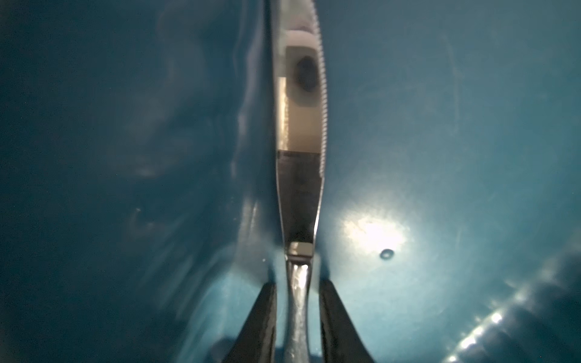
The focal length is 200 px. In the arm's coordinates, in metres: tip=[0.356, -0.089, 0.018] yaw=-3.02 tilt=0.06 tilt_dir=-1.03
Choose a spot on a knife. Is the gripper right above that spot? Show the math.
Knife: at (300, 157)
Where the gripper would land: (291, 296)
Gap right in the image: about 0.003 m
Gap up in the image: about 0.062 m
Image right, in the arm's axes = (cos(yaw), sin(yaw)) = (cos(-3.02), sin(-3.02)) = (-0.993, -0.121)
Image up, in the arm's axes = (-sin(yaw), cos(yaw)) = (0.121, -0.993)
Move = gap right * image right + gap up * image up = 0.003 * (-0.993, -0.121) + 0.062 * (0.121, -0.993) = (0.005, -0.062) m
New position = tip + move = (0.356, -0.089) + (0.005, -0.062) = (0.361, -0.151) m
Distance to move = sqrt(0.005^2 + (-0.062)^2) = 0.062 m
Lined up (within 0.02 m)? 0.062 >= 0.02, so no
